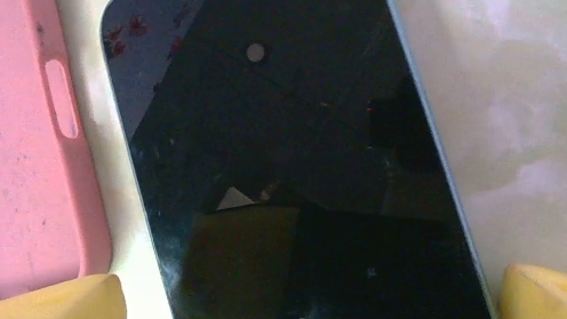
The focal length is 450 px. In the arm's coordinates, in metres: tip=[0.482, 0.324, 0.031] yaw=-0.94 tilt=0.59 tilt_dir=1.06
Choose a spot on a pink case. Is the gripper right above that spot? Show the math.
Pink case: pixel (18, 208)
Spot straight below the gripper: (314, 288)
Error right in the image: about -0.090 m
Error up in the image: about 0.015 m
Image right, in the arm's axes = (cos(yaw), sin(yaw)) = (cos(-0.94), sin(-0.94)) = (0.590, -0.808)
Image up, in the arm's axes = (-sin(yaw), cos(yaw)) = (0.808, 0.590)
Move = error right * image right + error up * image up = -0.090 * (0.590, -0.808) + 0.015 * (0.808, 0.590) = (-0.041, 0.082) m
New position = tip + move = (0.482, 0.324) + (-0.041, 0.082) = (0.441, 0.406) m
Distance to move = sqrt((-0.041)^2 + 0.082^2) = 0.092 m
Lined up (within 0.02 m)? 0.092 >= 0.02, so no
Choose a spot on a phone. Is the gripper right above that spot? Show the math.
Phone: pixel (313, 247)
Spot straight below the gripper: (314, 288)
Error right in the image: about 0.000 m
Error up in the image: about 0.009 m
Image right, in the arm's axes = (cos(yaw), sin(yaw)) = (cos(-0.94), sin(-0.94)) = (0.590, -0.808)
Image up, in the arm's axes = (-sin(yaw), cos(yaw)) = (0.808, 0.590)
Move = error right * image right + error up * image up = 0.000 * (0.590, -0.808) + 0.009 * (0.808, 0.590) = (0.007, 0.005) m
New position = tip + move = (0.482, 0.324) + (0.007, 0.005) = (0.489, 0.329) m
Distance to move = sqrt(0.007^2 + 0.005^2) = 0.009 m
Lined up (within 0.02 m)? 0.009 < 0.02, so yes
